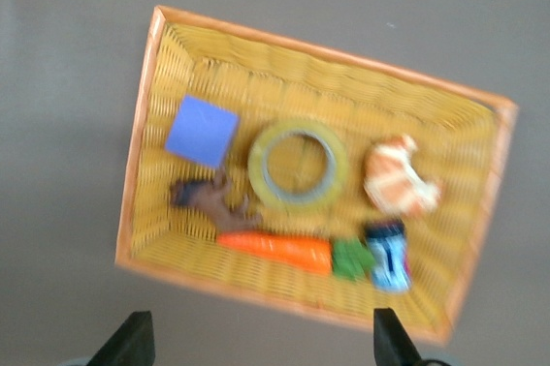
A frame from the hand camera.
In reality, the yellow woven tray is 39.7 cm wide.
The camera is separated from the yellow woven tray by 44.4 cm.
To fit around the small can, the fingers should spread 3.8 cm.
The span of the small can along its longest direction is 8.0 cm.
